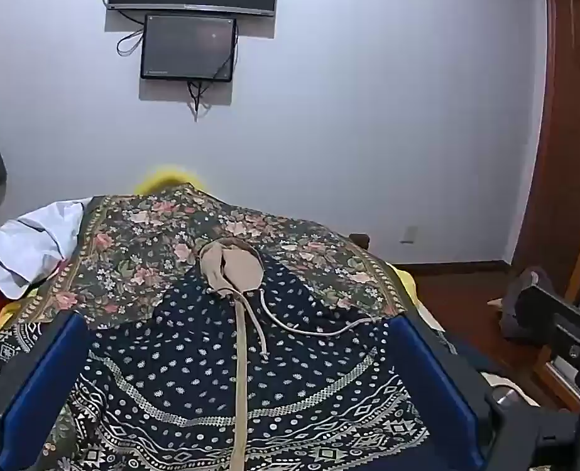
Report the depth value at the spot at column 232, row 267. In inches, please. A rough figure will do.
29 inches
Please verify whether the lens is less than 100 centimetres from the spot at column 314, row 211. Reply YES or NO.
NO
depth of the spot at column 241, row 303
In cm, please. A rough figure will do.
62 centimetres
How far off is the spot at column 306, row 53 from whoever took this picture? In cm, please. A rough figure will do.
168 centimetres
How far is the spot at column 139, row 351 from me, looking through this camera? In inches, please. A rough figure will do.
21 inches
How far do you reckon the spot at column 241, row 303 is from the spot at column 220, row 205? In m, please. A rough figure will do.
0.54 metres
